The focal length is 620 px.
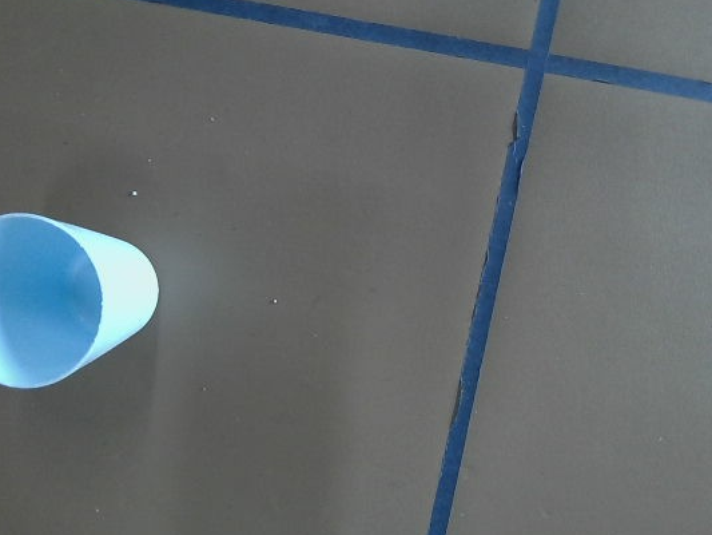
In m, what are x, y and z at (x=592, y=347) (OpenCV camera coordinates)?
(0.131, 0.044, 0.336)

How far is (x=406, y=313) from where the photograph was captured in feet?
1.13

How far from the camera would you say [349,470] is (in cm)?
35.0

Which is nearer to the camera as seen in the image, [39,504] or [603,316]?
[603,316]

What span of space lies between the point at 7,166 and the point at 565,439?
0.35 m

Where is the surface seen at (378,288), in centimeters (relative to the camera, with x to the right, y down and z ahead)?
(1.3, 1.2, 34.5)

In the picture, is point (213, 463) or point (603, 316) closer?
point (603, 316)

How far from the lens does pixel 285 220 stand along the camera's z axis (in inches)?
13.71

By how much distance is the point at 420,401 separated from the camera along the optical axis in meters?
0.35

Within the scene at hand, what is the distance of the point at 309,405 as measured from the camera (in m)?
0.35

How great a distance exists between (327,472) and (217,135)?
201 mm

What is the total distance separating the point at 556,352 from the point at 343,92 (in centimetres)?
18.5

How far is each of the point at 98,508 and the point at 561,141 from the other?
33.8 cm

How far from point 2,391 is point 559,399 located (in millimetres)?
322

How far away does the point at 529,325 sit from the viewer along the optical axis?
1.112 ft

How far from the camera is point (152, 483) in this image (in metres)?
0.36

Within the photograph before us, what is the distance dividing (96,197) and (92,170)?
1.5 centimetres

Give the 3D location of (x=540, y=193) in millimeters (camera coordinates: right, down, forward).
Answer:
(101, -41, 336)

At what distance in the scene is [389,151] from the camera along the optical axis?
342 mm

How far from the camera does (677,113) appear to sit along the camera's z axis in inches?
12.91

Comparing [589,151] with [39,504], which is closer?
[589,151]
